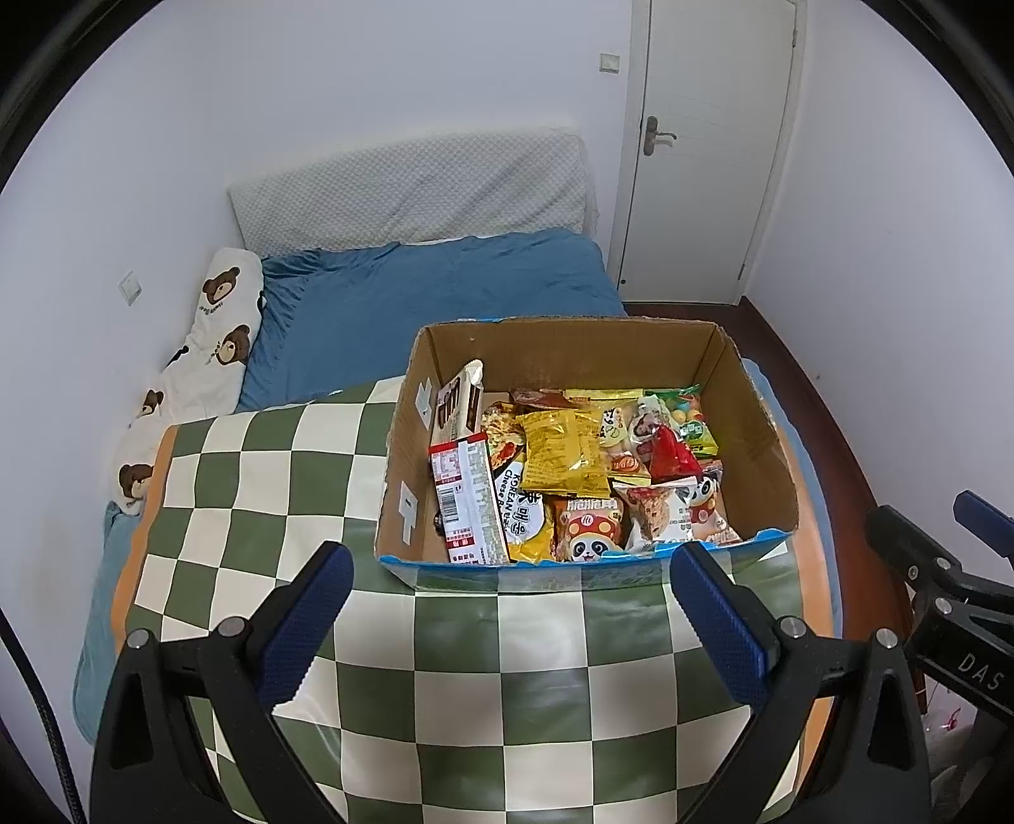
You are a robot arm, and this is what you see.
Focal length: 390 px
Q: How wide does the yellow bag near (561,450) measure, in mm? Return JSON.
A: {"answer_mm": 66}
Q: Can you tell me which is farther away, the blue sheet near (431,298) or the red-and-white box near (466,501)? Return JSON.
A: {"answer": "blue sheet"}
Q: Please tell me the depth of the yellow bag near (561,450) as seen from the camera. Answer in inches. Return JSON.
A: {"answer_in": 12.8}
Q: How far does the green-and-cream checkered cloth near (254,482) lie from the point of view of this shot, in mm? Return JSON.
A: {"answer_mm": 337}
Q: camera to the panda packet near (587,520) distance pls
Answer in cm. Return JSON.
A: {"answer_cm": 29.9}
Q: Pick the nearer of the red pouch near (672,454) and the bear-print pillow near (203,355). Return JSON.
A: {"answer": "red pouch"}
